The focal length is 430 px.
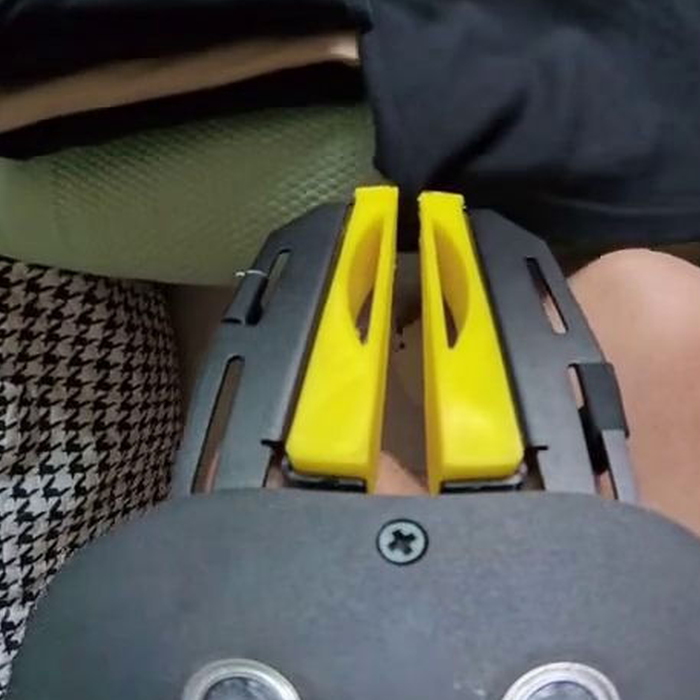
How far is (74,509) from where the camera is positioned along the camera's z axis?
2.845ft

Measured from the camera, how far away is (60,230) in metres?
0.543

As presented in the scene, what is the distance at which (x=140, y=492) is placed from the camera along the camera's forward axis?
110.1cm

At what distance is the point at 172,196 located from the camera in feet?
1.563

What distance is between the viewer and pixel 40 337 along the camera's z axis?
0.782m

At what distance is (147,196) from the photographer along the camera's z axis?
1.575 feet

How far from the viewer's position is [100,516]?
0.949 m

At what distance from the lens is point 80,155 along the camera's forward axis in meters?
0.462

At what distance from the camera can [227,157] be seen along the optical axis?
0.440m
